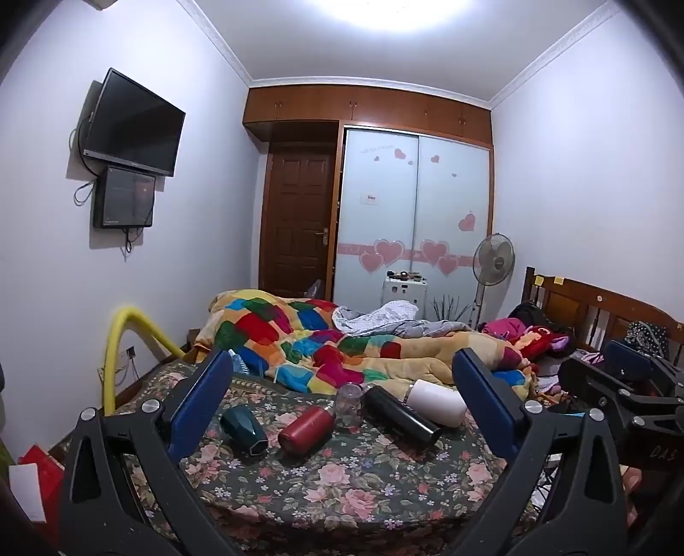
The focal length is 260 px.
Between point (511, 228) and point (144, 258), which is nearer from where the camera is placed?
point (144, 258)

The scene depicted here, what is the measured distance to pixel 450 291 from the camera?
2419 millimetres

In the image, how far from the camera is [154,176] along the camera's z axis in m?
1.136

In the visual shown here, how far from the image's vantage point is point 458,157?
2.251 m

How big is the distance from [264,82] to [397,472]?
315.0 cm

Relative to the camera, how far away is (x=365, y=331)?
3.869 feet

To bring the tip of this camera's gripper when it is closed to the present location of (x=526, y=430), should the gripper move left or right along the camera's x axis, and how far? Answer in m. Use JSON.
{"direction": "right", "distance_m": 0.060}

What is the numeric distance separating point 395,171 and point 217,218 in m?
1.711

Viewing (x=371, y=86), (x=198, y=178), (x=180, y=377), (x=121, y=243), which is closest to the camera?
(x=180, y=377)

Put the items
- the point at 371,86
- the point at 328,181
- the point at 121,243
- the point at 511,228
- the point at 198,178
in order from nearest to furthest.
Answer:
the point at 121,243 → the point at 198,178 → the point at 511,228 → the point at 371,86 → the point at 328,181

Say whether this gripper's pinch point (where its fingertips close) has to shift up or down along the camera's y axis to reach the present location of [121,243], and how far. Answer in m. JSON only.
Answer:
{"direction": "up", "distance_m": 0.205}

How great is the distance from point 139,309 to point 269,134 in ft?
7.699

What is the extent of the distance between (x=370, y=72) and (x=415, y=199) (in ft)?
4.461

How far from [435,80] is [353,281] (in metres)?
2.192

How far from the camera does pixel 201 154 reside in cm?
168.5

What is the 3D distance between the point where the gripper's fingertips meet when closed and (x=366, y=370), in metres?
0.843

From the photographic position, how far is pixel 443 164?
2.275 m

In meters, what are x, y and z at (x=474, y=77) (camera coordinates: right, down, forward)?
(1.210, -1.825, 1.674)

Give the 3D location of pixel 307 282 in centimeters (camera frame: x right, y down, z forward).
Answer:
(-42.7, 7.7, 314.0)

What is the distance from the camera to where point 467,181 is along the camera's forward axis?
228.4 centimetres

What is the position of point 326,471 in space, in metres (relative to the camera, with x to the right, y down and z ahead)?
(-0.030, 0.352, 0.376)

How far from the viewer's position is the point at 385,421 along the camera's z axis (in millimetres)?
490

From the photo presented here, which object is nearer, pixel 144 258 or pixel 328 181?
pixel 144 258

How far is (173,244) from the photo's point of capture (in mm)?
1541

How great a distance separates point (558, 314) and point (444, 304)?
1280 mm

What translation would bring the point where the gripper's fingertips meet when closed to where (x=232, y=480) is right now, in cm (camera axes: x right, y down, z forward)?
(-19.1, 31.9, 18.9)

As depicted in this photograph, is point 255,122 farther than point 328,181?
No
